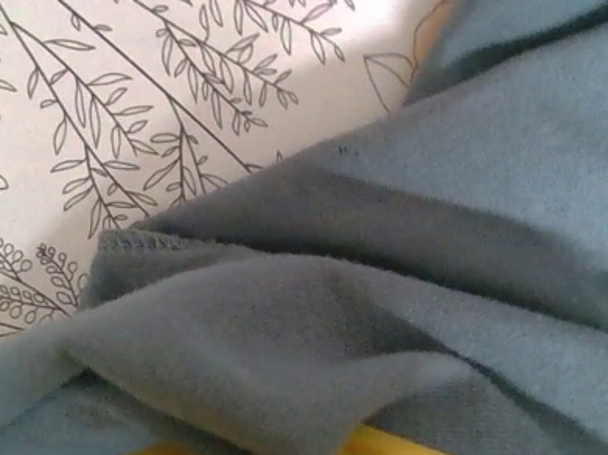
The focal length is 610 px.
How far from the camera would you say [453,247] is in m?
0.116

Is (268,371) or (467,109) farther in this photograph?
(467,109)

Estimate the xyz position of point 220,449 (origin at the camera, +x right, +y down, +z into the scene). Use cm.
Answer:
(-1.1, 2.8, 7.7)

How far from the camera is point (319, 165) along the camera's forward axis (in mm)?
114

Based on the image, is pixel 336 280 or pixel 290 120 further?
pixel 290 120

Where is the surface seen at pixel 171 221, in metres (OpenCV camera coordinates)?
(-0.026, -0.001, 0.116)

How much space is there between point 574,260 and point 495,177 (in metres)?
0.023

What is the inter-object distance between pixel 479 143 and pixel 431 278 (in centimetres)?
2.7

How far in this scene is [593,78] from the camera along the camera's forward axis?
0.358 feet

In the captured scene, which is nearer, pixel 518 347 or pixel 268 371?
pixel 268 371

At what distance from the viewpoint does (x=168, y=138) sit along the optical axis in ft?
0.398

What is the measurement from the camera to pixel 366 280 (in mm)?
106

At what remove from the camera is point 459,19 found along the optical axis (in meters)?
0.114

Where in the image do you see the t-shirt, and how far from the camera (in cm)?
[545, 159], 11.2 cm

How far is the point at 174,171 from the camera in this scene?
0.402ft

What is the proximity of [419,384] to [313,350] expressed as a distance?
18 mm

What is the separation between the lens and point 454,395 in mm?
103
